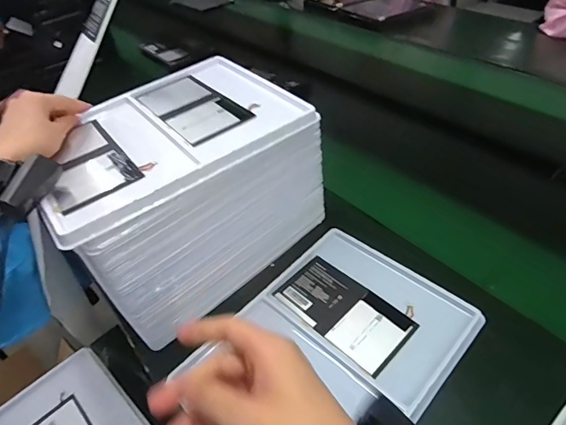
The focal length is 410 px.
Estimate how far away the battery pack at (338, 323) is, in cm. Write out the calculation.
Opposite edges: (297, 272), (397, 352)
Real span ≈ 16.8 cm
Apparent span = √((397 - 297)² + (352 - 272)²) = 128 px
Depth = focal length · real span / apparent span = 410 · 16.8 / 128 = 53.8 cm
